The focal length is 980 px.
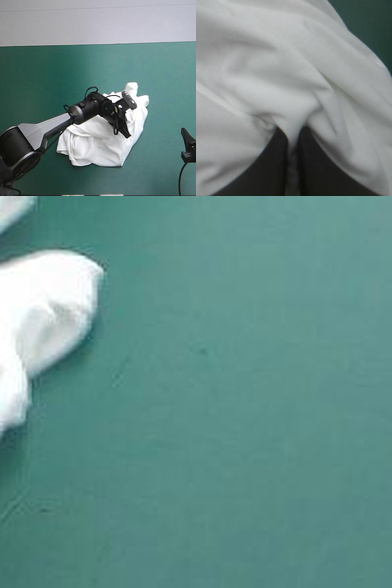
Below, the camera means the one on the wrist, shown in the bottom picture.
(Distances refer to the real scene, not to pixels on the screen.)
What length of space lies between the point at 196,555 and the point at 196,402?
0.074 metres

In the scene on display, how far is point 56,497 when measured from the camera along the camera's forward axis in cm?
39.9

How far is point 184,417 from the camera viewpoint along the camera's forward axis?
429mm

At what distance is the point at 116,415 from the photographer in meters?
0.427

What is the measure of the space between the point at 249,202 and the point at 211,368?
0.393ft

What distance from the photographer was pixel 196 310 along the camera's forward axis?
0.471 m

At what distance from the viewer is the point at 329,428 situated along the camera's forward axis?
0.434 meters

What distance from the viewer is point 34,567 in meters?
0.379

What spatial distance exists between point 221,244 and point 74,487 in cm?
16.3

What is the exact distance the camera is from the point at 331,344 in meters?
0.465

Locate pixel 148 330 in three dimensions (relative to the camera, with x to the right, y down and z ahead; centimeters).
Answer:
(-2.2, -2.9, 45.9)

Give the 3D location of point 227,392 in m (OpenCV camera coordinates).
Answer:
(0.014, 0.000, 0.440)

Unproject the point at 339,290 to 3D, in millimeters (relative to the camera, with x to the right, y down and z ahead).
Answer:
(71, -50, 487)

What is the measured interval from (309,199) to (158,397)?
0.164 metres

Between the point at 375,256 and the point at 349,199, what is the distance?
0.149 ft

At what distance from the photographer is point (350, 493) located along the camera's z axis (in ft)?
1.358

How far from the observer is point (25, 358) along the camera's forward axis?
430 mm
